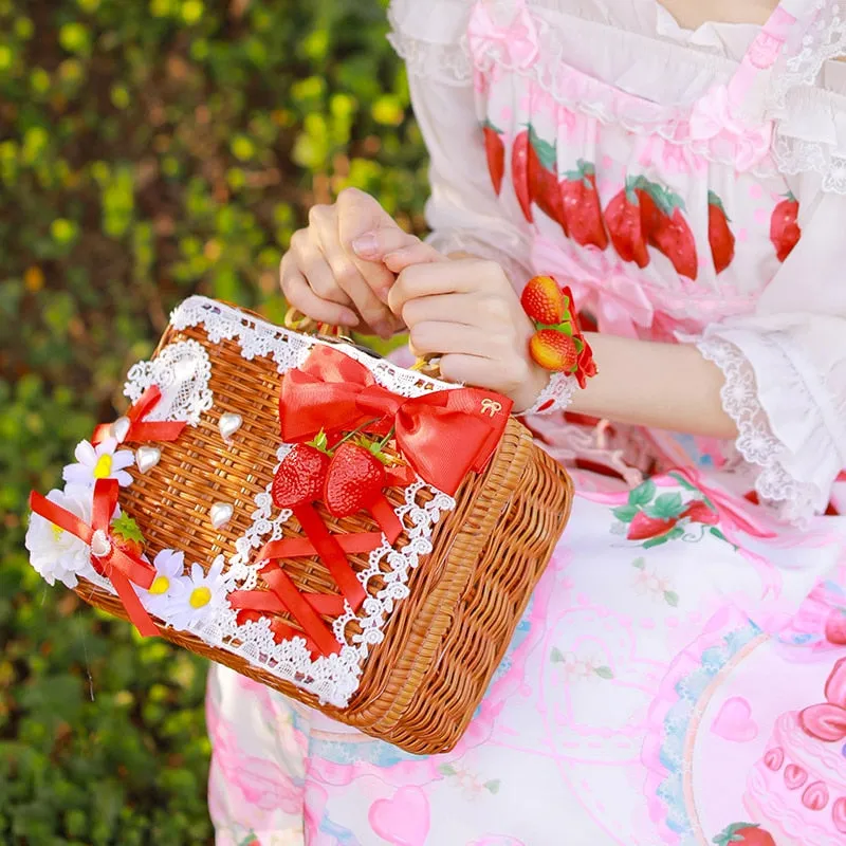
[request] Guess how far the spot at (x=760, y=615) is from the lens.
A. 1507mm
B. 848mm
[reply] B
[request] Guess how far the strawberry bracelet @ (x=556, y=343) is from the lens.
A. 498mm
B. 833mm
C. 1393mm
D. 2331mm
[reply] B
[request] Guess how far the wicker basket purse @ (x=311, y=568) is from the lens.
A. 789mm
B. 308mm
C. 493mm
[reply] A
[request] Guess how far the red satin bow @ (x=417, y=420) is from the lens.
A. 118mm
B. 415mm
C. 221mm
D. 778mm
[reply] D
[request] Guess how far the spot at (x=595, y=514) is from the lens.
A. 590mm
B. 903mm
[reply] B
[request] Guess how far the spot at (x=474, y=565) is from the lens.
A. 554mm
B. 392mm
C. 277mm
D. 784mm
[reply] D
